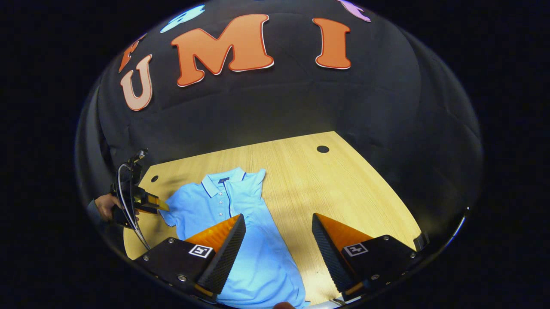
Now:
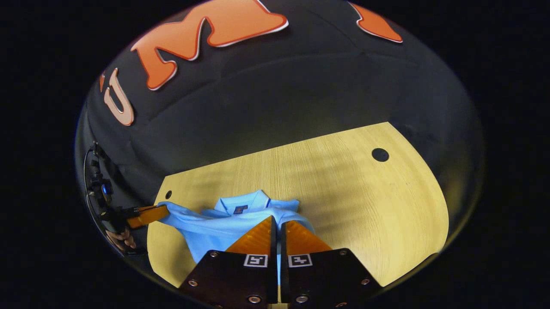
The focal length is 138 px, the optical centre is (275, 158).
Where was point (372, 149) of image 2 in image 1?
[317, 146]
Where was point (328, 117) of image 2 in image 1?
[288, 125]
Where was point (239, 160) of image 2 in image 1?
[222, 152]
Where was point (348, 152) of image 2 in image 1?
[300, 148]
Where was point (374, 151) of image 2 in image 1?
[318, 147]
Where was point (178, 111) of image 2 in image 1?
[190, 107]
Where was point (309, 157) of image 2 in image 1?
[273, 150]
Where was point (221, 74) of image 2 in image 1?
[229, 89]
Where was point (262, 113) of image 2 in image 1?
[246, 118]
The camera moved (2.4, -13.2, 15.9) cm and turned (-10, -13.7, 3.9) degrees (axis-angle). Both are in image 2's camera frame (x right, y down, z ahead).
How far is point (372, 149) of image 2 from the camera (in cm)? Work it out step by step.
Same point in image 1: (317, 146)
Lens distortion: too large to triangulate
Depth ≈ 31.8 cm
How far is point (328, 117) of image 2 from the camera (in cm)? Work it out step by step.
Same point in image 1: (288, 125)
Lens distortion: too large to triangulate
Depth ≈ 34.0 cm
